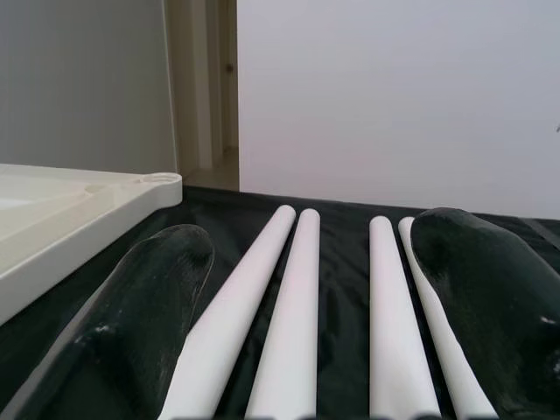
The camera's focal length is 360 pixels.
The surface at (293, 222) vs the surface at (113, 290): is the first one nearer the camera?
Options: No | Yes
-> No
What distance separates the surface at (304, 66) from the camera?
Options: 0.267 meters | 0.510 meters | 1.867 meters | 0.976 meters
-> 0.510 meters
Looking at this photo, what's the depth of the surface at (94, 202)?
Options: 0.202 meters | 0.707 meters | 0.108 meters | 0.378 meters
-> 0.378 meters
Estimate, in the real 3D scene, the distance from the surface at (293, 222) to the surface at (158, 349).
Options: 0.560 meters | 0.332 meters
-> 0.332 meters
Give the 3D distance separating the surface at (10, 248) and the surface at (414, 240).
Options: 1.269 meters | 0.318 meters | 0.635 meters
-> 0.318 meters
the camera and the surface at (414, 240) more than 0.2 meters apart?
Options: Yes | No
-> No
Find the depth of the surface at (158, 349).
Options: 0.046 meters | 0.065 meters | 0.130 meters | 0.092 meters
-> 0.065 meters
